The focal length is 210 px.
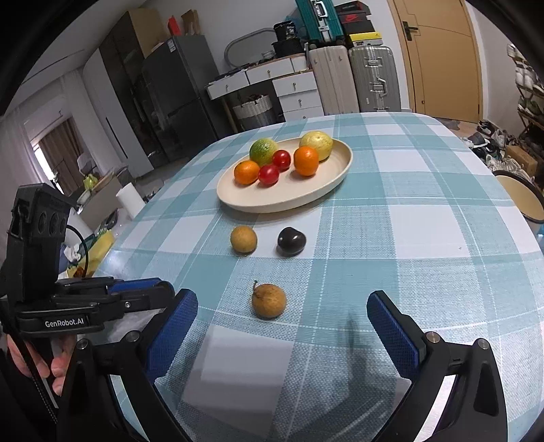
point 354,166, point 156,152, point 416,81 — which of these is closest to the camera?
point 354,166

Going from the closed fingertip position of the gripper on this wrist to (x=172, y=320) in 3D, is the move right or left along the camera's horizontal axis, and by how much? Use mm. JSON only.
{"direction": "left", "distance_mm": 52}

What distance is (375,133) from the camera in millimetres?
369

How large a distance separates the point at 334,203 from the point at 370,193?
4.9 cm

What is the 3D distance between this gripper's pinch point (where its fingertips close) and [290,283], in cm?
5.5

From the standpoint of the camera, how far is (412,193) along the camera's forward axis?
21.7 cm

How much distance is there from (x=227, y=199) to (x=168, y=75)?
2155mm

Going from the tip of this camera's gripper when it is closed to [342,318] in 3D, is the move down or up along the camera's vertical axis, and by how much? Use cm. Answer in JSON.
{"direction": "down", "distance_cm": 2.7}

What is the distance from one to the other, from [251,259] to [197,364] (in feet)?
0.395

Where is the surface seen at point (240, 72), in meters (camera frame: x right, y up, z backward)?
(-0.365, 1.429, -1.391)

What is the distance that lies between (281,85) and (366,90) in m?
0.740

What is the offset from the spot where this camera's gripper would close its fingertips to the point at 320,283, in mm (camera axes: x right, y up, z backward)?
(32, -5, -45)

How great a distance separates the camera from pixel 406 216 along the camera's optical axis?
0.641ft

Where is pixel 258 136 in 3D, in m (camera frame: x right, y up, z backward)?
(-0.068, 0.285, -0.551)

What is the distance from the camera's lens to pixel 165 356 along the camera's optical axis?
0.223ft

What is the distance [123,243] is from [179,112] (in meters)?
2.044

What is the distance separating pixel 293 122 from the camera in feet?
1.842

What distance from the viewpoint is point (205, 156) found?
0.573 meters

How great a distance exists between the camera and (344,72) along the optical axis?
1.295m

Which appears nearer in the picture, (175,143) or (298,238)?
(298,238)

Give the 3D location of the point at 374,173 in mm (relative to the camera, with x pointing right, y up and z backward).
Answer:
(132, 88, -267)

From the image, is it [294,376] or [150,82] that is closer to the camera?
[294,376]

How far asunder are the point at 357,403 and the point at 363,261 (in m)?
0.120

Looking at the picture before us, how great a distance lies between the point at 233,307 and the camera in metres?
0.180

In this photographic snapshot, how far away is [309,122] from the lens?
0.526 m

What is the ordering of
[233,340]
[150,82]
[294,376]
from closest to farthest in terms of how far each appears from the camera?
[294,376]
[233,340]
[150,82]

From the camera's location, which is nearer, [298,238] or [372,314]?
[372,314]
